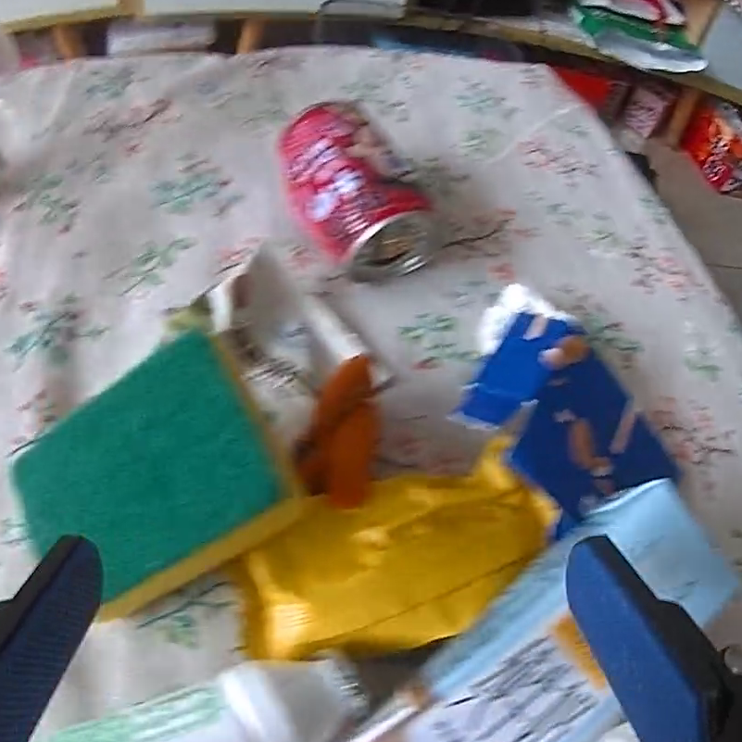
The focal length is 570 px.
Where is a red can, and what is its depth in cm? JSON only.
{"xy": [358, 187], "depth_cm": 22.8}
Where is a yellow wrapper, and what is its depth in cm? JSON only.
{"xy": [391, 572], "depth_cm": 17.2}
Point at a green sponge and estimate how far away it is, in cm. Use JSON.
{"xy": [150, 460], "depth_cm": 15.2}
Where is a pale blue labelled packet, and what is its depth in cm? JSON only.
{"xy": [539, 692], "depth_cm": 13.3}
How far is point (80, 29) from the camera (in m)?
0.651
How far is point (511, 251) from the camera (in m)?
0.283
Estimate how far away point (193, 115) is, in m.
0.310
